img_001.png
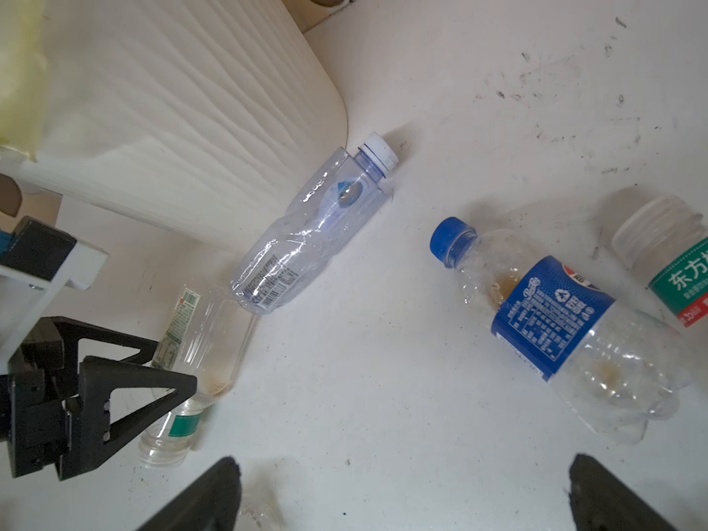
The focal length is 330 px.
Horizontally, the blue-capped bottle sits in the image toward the right.
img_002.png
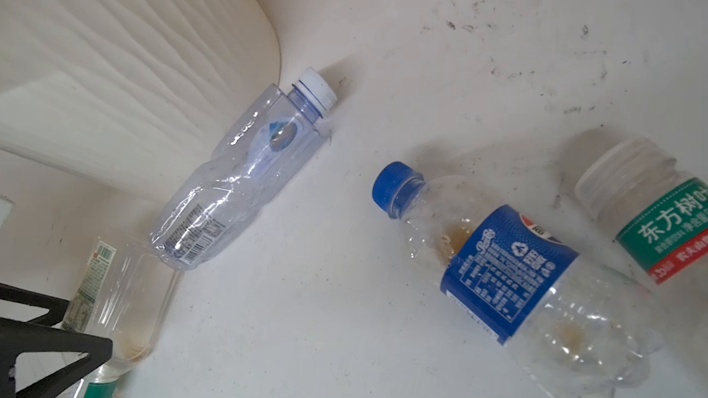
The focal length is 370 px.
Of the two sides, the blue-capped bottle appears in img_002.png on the right.
